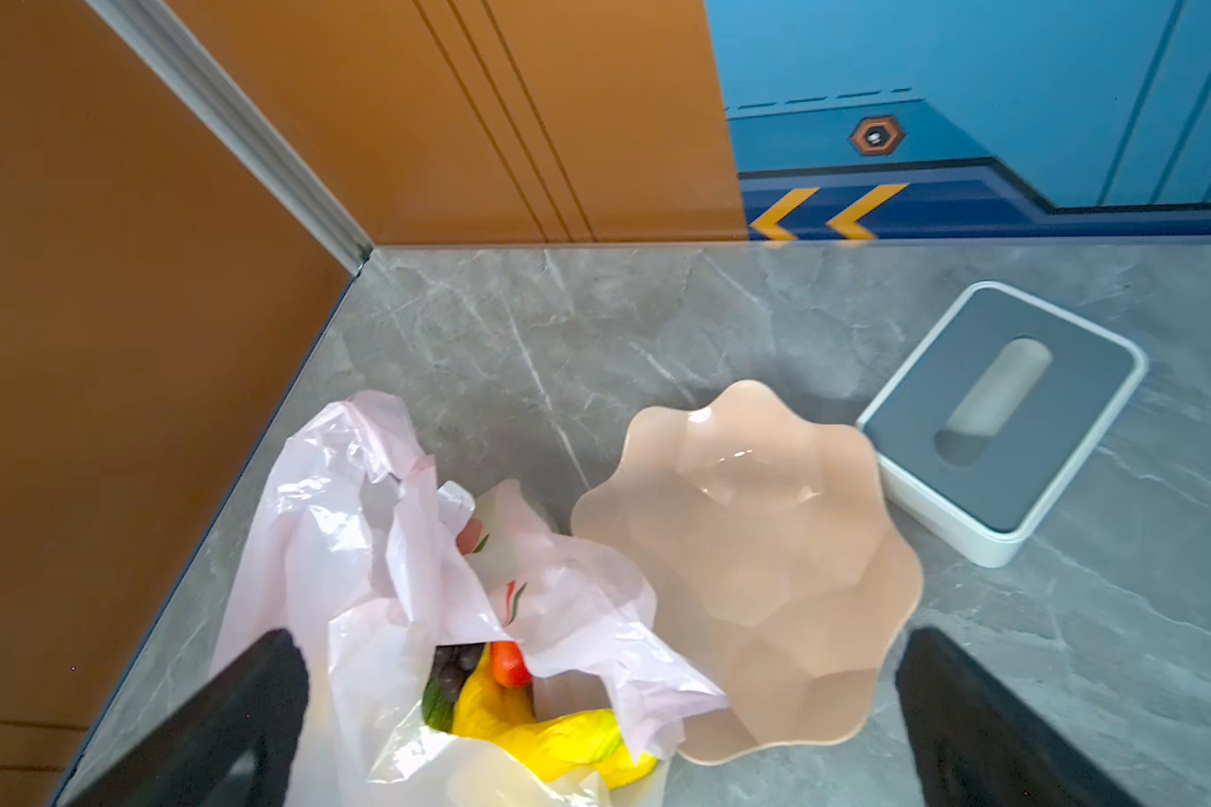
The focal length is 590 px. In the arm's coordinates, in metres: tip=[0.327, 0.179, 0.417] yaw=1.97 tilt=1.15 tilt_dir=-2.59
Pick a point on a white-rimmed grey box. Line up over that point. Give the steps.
White-rimmed grey box: pixel (993, 413)
Going straight down, the gripper lands at: (809, 786)
Gap right in the picture ≈ 0.178 m
Gap up in the picture ≈ 0.206 m
Picture right, in the arm's axes = (cos(yaw), sin(yaw)) = (cos(1.97), sin(1.97)) = (-0.389, 0.921)
Picture up, in the arm's axes = (-sin(yaw), cos(yaw)) = (-0.921, -0.389)
Move = gap right · picture right + gap up · picture up = 0.178 · (-0.389, 0.921) + 0.206 · (-0.921, -0.389) = (-0.259, 0.084) m
Goal = tip + move = (0.327, 0.179) + (-0.259, 0.084) = (0.068, 0.263) m
Distance to move = √((-0.259)² + 0.084²) = 0.272 m
Lined up before the move (within 0.02 m)? 0.272 ≥ 0.02, so no
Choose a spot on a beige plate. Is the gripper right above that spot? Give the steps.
Beige plate: pixel (743, 504)
Going straight down, the gripper lands at: (809, 786)
Gap right in the picture ≈ -0.018 m
Gap up in the picture ≈ 0.184 m
Picture right, in the arm's axes = (cos(yaw), sin(yaw)) = (cos(1.97), sin(1.97)) = (-0.389, 0.921)
Picture up, in the arm's axes = (-sin(yaw), cos(yaw)) = (-0.921, -0.389)
Move = gap right · picture right + gap up · picture up = -0.018 · (-0.389, 0.921) + 0.184 · (-0.921, -0.389) = (-0.162, -0.088) m
Goal = tip + move = (0.327, 0.179) + (-0.162, -0.088) = (0.165, 0.091) m
Distance to move = √((-0.162)² + (-0.088)²) = 0.184 m
Lined up (within 0.02 m)? 0.184 ≥ 0.02, so no
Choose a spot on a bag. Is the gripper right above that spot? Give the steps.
Bag: pixel (353, 573)
Going straight down, the gripper lands at: (809, 786)
Gap right in the picture ≈ -0.227 m
Gap up in the picture ≈ 0.088 m
Picture right, in the arm's axes = (cos(yaw), sin(yaw)) = (cos(1.97), sin(1.97)) = (-0.389, 0.921)
Picture up, in the arm's axes = (-sin(yaw), cos(yaw)) = (-0.921, -0.389)
Move = gap right · picture right + gap up · picture up = -0.227 · (-0.389, 0.921) + 0.088 · (-0.921, -0.389) = (0.007, -0.243) m
Goal = tip + move = (0.327, 0.179) + (0.007, -0.243) = (0.334, -0.064) m
Distance to move = √(0.007² + (-0.243)²) = 0.243 m
Lined up (within 0.02 m)? 0.243 ≥ 0.02, so no
